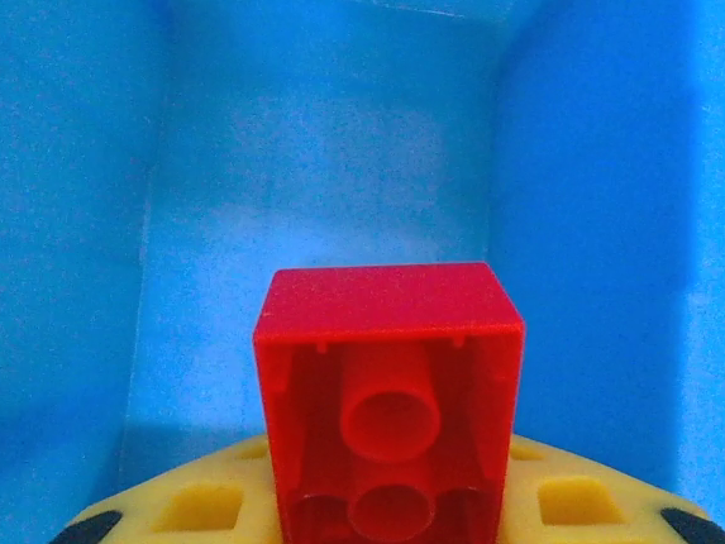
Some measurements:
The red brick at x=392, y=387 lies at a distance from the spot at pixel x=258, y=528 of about 25 mm.
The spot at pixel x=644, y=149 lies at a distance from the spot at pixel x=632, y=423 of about 59 mm.
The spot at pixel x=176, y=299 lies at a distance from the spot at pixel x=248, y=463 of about 118 mm.
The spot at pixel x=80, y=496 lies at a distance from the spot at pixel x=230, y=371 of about 58 mm.
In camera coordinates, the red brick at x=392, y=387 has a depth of 54 mm.
